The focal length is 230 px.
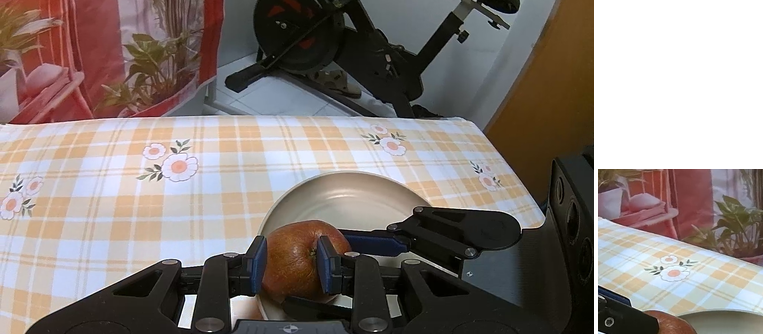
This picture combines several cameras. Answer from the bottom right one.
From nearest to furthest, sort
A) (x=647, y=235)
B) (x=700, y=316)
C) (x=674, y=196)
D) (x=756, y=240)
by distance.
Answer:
(x=700, y=316), (x=647, y=235), (x=674, y=196), (x=756, y=240)

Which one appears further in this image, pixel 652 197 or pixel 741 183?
pixel 741 183

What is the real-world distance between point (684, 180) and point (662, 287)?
0.446 meters

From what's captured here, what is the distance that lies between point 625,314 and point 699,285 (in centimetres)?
18.3

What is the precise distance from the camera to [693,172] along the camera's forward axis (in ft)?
2.131

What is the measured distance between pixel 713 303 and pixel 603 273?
0.558 feet

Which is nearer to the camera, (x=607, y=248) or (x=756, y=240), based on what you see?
(x=607, y=248)

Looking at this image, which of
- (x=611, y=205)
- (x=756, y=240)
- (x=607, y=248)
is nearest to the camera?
(x=607, y=248)

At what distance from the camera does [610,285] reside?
30.0 centimetres

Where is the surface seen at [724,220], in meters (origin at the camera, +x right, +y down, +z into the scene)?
(0.141, -0.104, 0.740)

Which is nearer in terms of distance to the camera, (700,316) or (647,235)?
(700,316)

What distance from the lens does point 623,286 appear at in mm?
296

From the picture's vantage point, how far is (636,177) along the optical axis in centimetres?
60.9

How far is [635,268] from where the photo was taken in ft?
1.091

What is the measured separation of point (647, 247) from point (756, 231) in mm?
506

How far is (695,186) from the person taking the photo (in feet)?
2.198

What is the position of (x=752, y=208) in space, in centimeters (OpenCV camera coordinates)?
(23.8, -14.9, 74.2)

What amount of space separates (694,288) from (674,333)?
0.515 feet

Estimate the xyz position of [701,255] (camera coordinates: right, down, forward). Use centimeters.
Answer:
(3.1, 0.6, 35.6)

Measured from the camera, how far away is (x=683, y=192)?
670 millimetres

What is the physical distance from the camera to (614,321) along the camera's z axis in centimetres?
10.3

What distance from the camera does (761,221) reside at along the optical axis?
769mm

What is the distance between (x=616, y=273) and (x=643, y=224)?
362 mm
